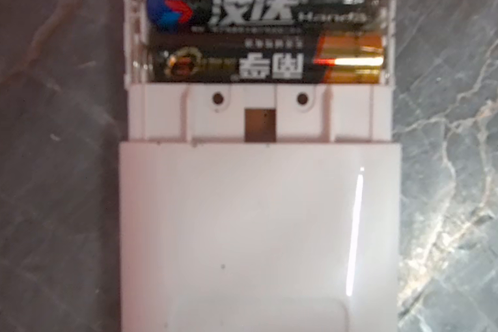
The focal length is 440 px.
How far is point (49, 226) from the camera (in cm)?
9.7
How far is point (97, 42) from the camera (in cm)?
9.6
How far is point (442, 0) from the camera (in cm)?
9.9
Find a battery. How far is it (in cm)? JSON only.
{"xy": [332, 58], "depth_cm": 8.4}
